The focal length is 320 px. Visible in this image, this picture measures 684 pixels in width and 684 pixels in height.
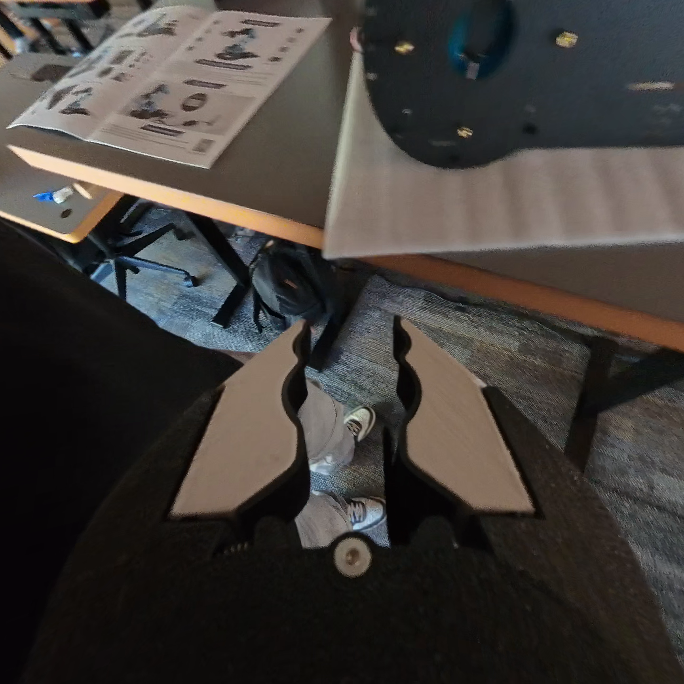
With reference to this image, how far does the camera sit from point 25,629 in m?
0.122

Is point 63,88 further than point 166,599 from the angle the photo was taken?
Yes

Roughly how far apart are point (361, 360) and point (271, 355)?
4.242ft

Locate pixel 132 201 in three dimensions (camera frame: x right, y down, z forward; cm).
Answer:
(-90.1, -60.0, 145.4)

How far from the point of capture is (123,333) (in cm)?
23.7

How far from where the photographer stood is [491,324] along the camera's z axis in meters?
1.333

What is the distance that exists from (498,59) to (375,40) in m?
0.085

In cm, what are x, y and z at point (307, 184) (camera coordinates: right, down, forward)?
(-3.2, -14.8, 31.1)

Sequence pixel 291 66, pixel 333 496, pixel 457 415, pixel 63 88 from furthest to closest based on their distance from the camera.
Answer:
pixel 333 496 → pixel 63 88 → pixel 291 66 → pixel 457 415

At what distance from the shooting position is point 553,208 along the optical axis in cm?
23.5

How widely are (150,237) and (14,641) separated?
6.729 ft

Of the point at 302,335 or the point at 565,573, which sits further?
the point at 302,335

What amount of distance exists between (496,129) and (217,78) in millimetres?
372

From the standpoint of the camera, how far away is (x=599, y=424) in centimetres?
108.1

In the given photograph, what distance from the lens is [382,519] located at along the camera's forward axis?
106.4 cm

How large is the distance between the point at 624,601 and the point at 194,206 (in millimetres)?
414

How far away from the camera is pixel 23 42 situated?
3.568 meters

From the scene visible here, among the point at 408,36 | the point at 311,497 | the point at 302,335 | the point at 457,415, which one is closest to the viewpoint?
the point at 457,415

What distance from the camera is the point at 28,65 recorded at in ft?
4.973

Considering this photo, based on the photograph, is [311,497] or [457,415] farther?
[311,497]

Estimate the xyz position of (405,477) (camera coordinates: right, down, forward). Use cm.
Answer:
(1.4, 3.1, 6.9)

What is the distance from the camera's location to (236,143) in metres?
0.363

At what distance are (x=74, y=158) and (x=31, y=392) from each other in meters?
0.401
